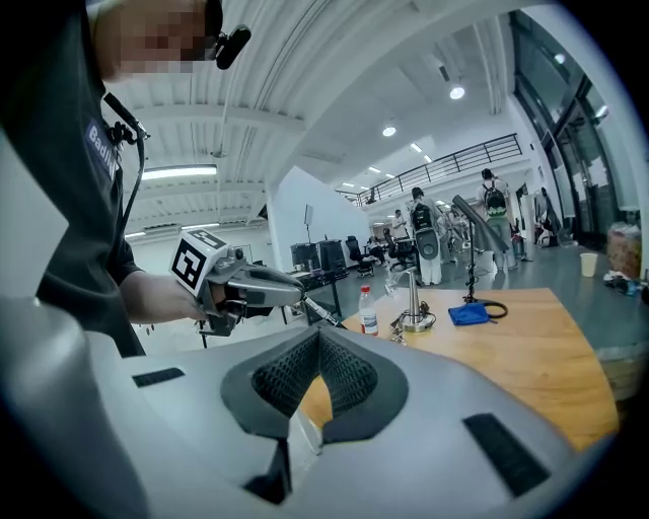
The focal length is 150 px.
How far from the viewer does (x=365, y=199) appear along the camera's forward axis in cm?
555.3

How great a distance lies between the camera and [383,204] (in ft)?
17.34

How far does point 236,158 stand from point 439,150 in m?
6.39

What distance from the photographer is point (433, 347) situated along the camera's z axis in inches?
16.15

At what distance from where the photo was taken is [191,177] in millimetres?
2202

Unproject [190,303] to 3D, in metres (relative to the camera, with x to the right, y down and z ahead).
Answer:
(-0.208, 0.073, 0.188)

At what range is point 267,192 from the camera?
10.162 feet

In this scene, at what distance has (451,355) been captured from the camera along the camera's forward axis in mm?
342

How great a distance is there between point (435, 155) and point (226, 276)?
7068 millimetres

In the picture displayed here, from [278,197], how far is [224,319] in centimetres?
341.4

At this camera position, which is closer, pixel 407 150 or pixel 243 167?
pixel 243 167

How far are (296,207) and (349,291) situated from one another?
2.24m

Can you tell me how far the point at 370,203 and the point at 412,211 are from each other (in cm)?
363.0

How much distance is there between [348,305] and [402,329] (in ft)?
5.90

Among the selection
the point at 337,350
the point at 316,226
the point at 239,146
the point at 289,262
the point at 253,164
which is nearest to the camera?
the point at 337,350

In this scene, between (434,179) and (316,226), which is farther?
(434,179)

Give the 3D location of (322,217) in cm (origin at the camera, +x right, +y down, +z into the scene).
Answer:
(-2.8, -103.6, 397.7)

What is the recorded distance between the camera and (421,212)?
1.98 metres

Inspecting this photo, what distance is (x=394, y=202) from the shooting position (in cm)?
513.5

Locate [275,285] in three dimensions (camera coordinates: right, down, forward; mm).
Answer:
(-69, 41, 209)

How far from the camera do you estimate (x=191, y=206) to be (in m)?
3.23

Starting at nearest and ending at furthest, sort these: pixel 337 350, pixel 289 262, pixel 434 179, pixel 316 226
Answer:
1. pixel 337 350
2. pixel 289 262
3. pixel 316 226
4. pixel 434 179
